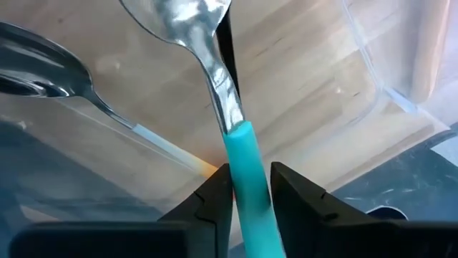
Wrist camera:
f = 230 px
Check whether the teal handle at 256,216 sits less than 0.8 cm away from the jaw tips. Nope
